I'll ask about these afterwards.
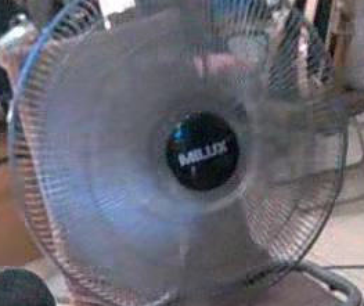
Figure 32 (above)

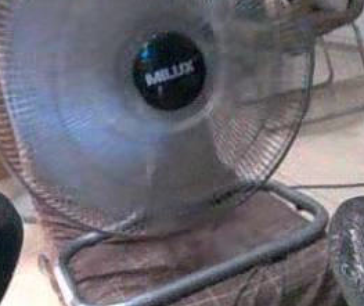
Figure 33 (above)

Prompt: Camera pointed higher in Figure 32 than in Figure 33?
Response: yes

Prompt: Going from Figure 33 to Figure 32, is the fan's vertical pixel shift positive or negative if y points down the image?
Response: positive

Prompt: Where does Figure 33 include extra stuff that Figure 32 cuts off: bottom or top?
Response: bottom

